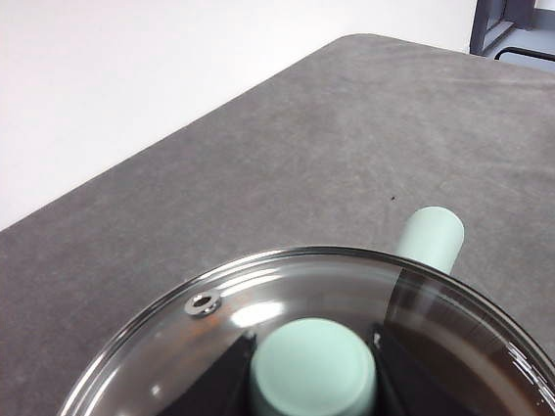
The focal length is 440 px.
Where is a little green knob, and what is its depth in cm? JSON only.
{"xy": [312, 367], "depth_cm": 10.3}
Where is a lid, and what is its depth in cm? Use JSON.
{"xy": [462, 334], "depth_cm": 17.0}
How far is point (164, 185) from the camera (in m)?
0.473
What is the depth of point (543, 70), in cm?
63.3
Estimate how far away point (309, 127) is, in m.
0.546
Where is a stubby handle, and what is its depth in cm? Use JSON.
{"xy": [430, 238], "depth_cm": 22.6}
